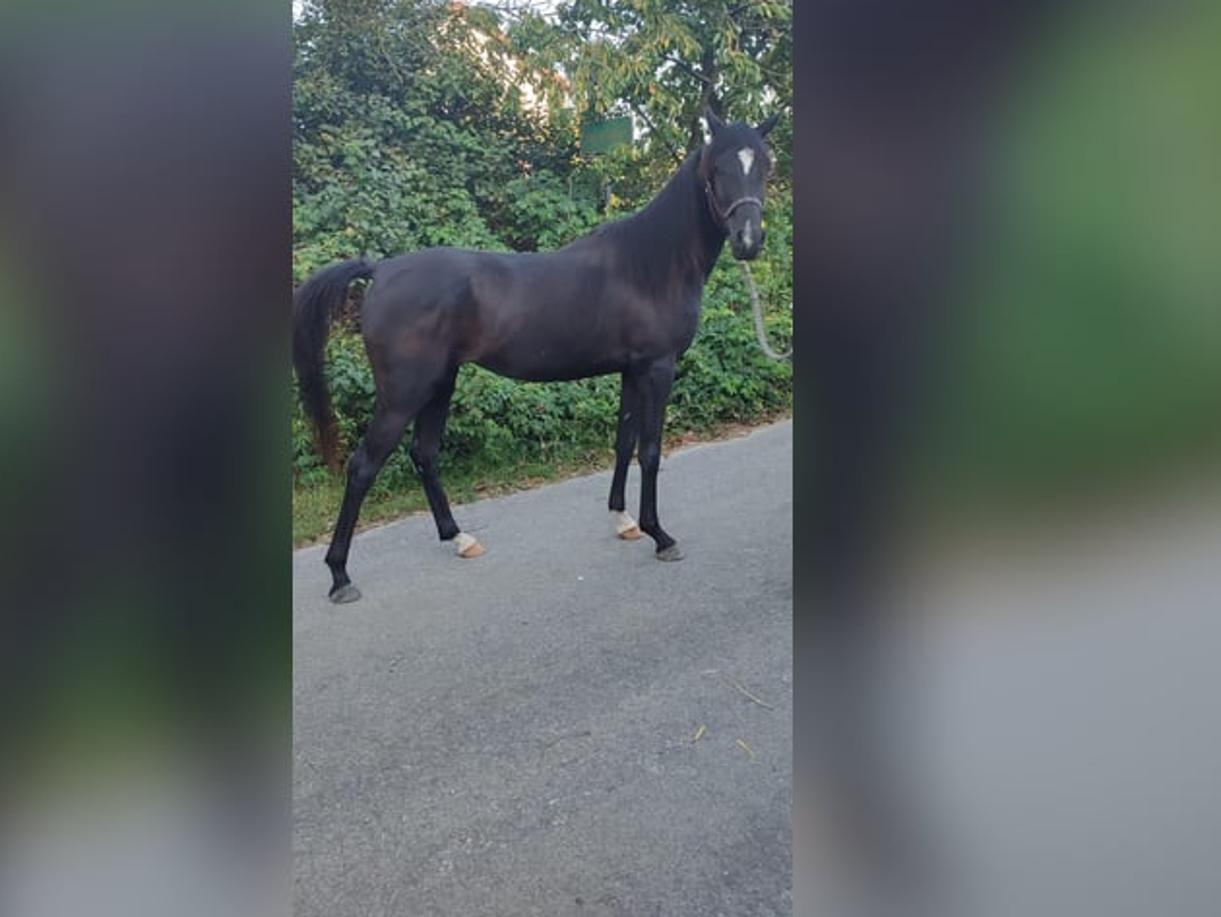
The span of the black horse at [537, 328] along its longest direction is 2.42 m.
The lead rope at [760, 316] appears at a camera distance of 3.82 m.
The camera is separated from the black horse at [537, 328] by 4.66 m.
